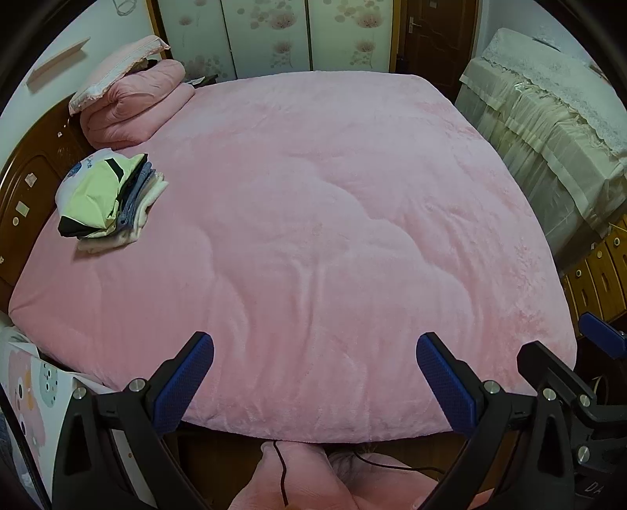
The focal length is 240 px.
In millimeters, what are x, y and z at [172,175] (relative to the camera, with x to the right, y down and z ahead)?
(-462, -300, 661)

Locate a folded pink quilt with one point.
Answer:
(129,106)

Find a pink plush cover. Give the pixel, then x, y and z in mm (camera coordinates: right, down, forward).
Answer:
(313,204), at (4, -144, 549)

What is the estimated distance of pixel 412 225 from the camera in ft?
1.661

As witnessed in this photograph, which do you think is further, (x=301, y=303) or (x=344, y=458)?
(x=344, y=458)

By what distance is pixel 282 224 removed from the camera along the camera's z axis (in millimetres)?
526

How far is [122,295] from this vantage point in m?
0.456

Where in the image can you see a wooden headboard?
(24, 188)

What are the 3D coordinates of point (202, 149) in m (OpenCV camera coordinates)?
(-0.386, -0.414, 0.720)

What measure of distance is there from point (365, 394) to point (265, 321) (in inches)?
8.54

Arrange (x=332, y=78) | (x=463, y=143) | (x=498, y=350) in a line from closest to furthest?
1. (x=498, y=350)
2. (x=463, y=143)
3. (x=332, y=78)

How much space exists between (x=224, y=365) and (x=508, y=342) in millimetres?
552

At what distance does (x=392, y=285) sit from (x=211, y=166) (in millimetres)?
622

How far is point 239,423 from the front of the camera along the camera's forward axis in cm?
35.4

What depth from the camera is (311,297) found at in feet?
1.444

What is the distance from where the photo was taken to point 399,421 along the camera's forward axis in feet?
1.091

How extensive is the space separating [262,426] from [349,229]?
0.426m

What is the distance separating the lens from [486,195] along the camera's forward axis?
0.541 m

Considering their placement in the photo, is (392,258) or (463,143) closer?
(392,258)

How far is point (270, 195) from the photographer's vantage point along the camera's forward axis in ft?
1.881
